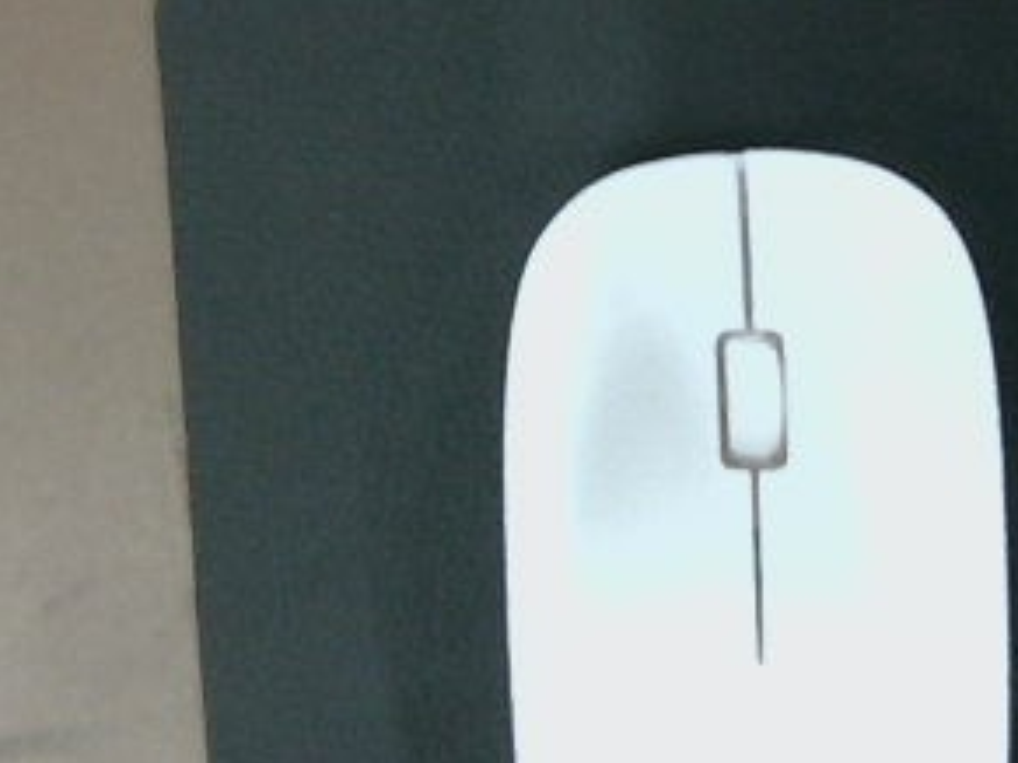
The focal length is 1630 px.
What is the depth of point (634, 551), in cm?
19.2
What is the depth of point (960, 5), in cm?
20.0
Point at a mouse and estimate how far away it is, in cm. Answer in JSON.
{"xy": [753, 470], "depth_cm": 19.1}
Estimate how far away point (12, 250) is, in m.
0.20
